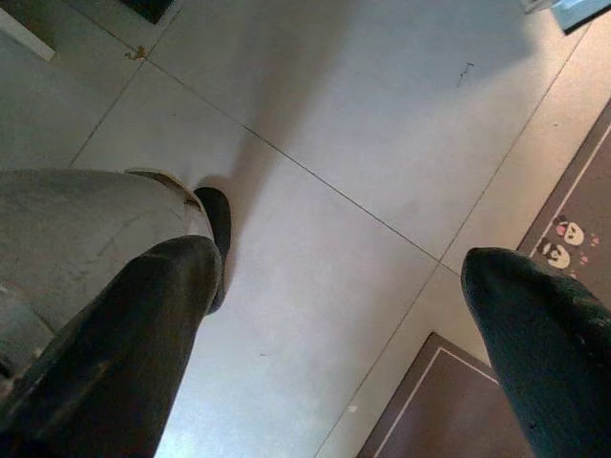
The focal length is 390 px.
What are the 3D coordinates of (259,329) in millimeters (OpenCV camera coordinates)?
(-76, 166, 614)

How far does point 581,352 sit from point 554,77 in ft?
2.41

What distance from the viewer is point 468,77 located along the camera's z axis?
0.63 metres

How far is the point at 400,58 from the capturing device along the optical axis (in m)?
0.61

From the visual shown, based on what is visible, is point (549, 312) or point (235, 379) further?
point (235, 379)

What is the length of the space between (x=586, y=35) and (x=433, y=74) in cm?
27.1

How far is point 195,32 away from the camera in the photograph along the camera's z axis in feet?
1.89

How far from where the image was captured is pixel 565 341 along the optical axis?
0.211ft

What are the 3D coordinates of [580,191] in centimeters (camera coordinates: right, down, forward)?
(46.0, -5.7, 64.8)

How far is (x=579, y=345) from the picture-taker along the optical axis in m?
0.06

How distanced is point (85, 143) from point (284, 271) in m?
0.35

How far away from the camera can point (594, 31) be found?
645mm

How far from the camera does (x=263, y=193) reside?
60.5 cm

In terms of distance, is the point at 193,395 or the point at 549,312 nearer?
the point at 549,312

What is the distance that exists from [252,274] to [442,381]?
361 millimetres

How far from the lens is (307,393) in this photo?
2.055 ft

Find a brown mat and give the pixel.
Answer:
(457, 400)

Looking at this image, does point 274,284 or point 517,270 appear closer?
point 517,270
